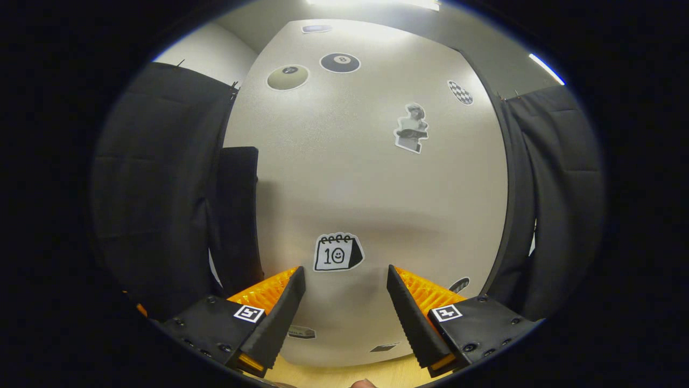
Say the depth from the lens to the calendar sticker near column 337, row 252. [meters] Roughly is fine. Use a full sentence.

The calendar sticker near column 337, row 252 sits 0.15 meters from the camera.

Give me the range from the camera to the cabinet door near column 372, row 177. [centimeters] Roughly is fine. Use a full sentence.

The cabinet door near column 372, row 177 has a depth from the camera of 15 centimeters.

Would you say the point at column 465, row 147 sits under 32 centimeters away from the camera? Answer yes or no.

Yes

